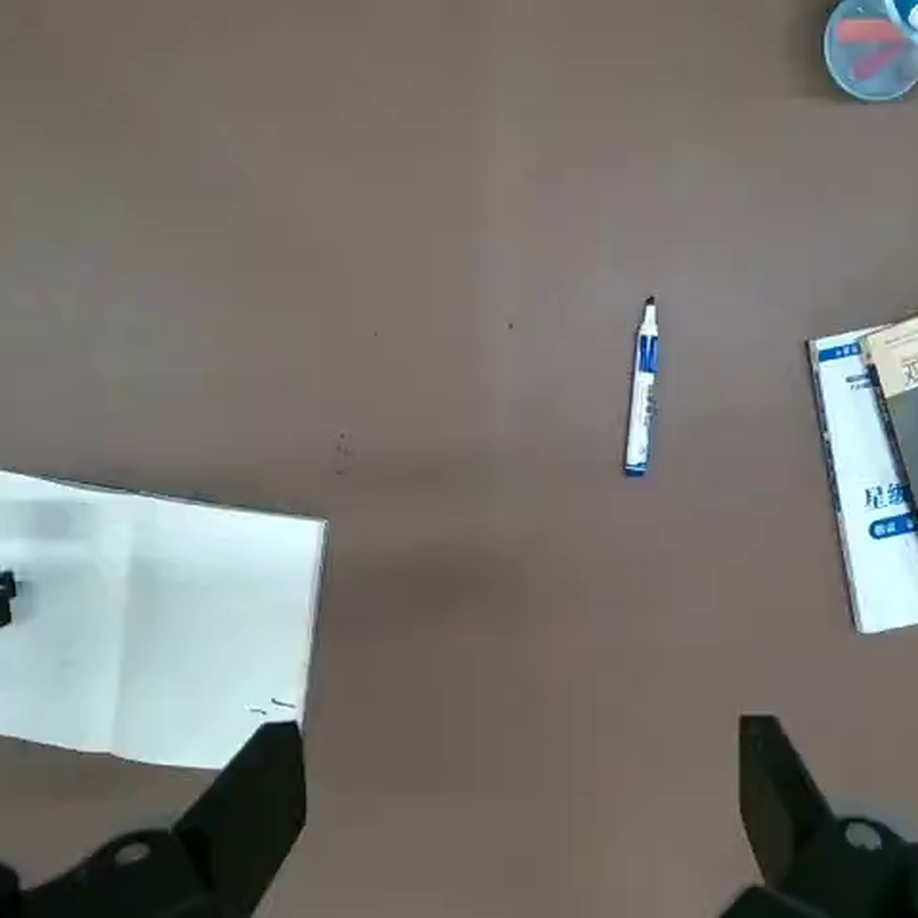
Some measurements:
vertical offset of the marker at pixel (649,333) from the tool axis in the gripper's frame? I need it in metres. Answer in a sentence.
The vertical component of the marker at pixel (649,333)'s offset from the gripper axis, in the wrist image, is 0.104 metres up.
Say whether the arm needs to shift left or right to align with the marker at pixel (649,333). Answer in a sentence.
Measured against the claw, the marker at pixel (649,333) lies right.
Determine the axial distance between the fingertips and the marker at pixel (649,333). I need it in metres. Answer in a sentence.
For the fingertips to be even with the marker at pixel (649,333), the arm must advance 0.423 metres.
